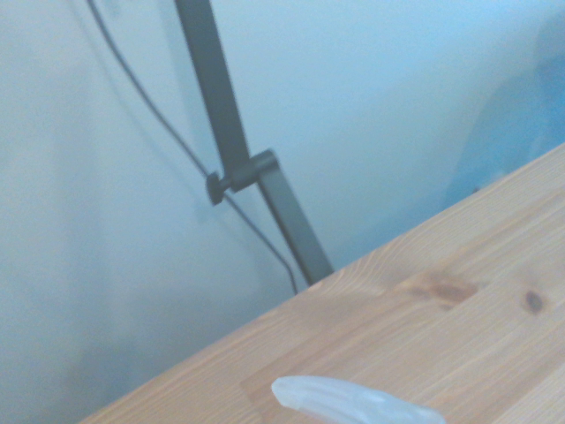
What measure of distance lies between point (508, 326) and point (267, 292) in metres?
0.502

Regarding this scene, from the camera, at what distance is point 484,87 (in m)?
0.876

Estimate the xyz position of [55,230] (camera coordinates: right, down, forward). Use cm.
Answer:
(-25.4, 1.4, 60.8)

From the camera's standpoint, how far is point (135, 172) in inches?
24.42

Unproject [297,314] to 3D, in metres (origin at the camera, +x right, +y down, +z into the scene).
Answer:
(0.014, 0.077, 0.431)

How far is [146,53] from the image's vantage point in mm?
552

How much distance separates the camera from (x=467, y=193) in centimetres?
102.8

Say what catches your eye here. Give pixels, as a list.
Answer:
- sanitizer (353, 402)

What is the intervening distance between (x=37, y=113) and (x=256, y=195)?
0.300 meters

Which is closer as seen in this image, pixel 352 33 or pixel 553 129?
pixel 352 33

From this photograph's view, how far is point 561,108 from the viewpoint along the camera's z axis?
40.73 inches

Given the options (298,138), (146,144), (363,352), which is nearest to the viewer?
(363,352)

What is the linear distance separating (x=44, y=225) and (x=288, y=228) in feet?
0.926

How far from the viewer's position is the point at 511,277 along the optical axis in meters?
0.439

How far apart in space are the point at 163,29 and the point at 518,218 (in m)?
0.390

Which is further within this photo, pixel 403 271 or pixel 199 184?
pixel 199 184

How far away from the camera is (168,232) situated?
693mm

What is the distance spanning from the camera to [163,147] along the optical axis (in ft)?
2.040
